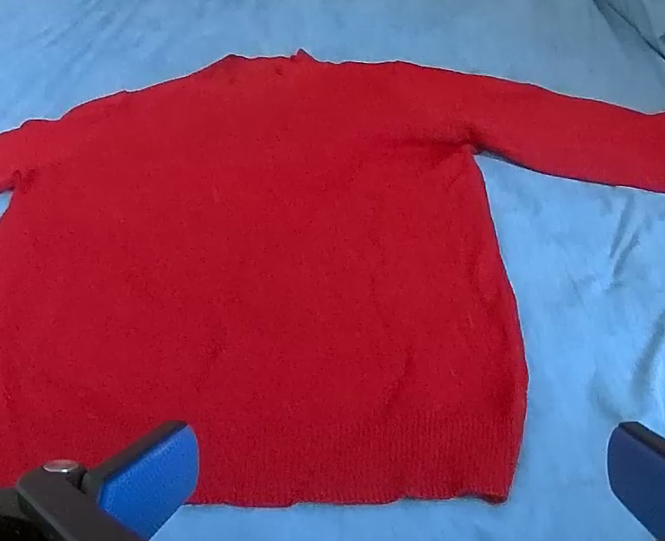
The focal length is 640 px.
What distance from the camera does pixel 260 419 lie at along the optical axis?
36.1 cm

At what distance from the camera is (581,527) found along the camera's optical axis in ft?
0.94

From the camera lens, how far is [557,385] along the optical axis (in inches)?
14.00

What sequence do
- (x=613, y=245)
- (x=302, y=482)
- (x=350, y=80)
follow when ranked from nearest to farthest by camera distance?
(x=302, y=482) → (x=613, y=245) → (x=350, y=80)

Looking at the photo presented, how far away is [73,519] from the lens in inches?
3.03

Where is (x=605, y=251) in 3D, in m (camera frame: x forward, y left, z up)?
(0.434, -0.196, 0.015)

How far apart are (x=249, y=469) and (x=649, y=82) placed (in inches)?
22.20

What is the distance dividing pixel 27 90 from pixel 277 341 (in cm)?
63.2

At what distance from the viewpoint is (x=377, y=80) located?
64.1 cm

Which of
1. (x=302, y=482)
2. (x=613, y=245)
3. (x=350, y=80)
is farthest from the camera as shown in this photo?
(x=350, y=80)

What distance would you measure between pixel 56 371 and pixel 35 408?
32mm

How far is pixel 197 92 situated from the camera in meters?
0.68

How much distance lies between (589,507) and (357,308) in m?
0.19

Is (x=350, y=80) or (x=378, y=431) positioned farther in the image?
(x=350, y=80)

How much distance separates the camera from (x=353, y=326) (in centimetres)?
40.4

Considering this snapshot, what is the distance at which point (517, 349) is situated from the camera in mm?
369

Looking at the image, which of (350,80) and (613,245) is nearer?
(613,245)

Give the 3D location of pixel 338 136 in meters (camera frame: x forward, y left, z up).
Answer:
(0.557, -0.004, 0.117)

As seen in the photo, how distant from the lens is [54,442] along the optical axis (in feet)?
1.19

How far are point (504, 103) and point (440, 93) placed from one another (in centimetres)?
6.5

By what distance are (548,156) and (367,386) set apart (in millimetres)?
268

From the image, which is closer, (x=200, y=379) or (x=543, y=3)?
(x=200, y=379)

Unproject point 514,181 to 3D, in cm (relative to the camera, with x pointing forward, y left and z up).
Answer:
(50.9, -14.8, 7.4)
